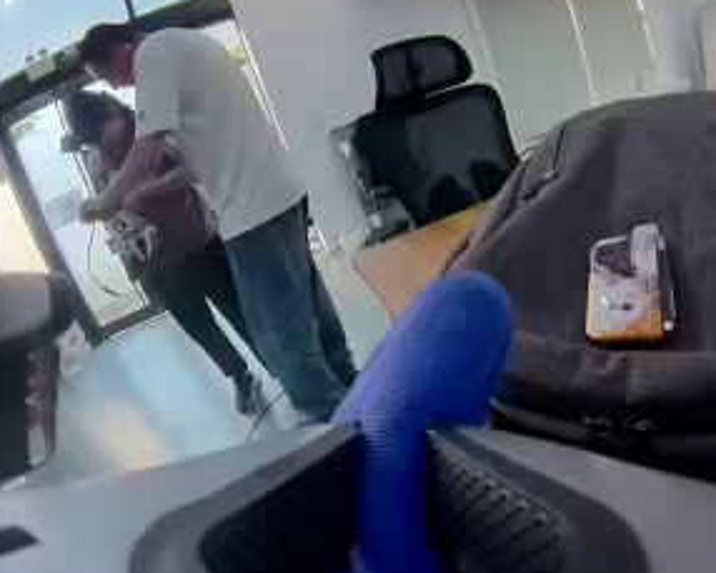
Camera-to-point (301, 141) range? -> 3.34m.
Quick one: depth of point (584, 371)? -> 0.17m.
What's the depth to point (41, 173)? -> 2.99m.
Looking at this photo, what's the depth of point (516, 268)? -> 0.23m.
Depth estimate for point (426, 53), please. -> 1.02m.
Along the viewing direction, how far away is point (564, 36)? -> 3.66m.
